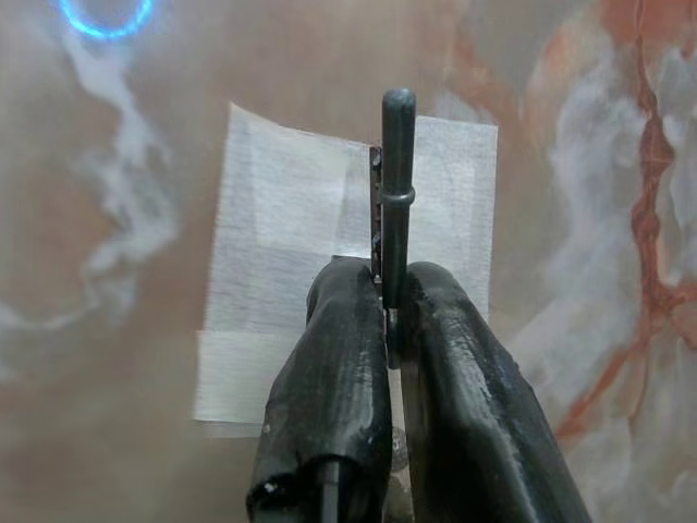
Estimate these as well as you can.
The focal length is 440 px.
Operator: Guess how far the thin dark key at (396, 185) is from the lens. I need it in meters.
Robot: 0.08
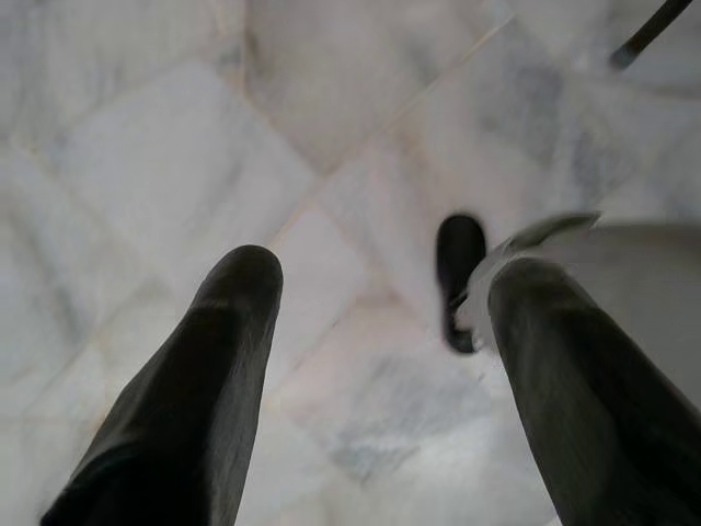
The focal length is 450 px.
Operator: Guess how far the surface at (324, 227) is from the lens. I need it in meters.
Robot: 0.62
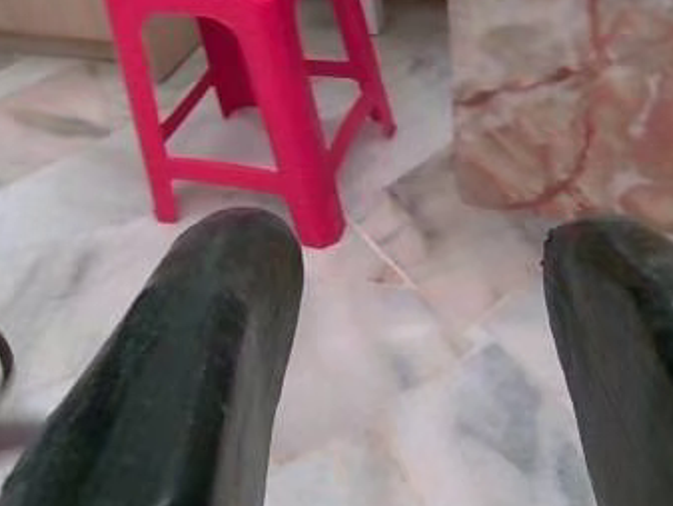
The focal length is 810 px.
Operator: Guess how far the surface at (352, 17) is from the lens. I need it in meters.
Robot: 1.27
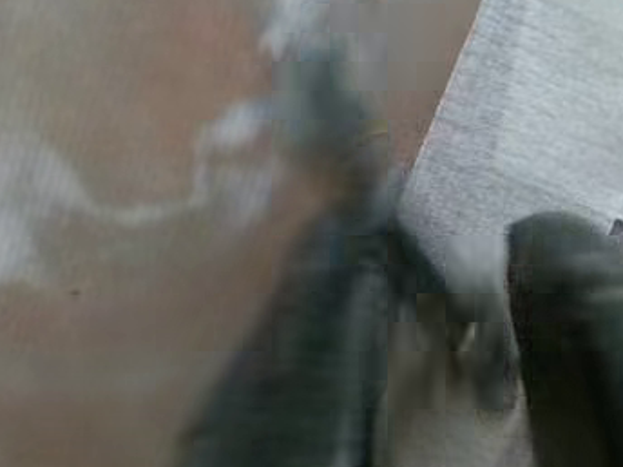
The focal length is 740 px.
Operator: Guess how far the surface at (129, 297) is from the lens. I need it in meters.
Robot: 0.11
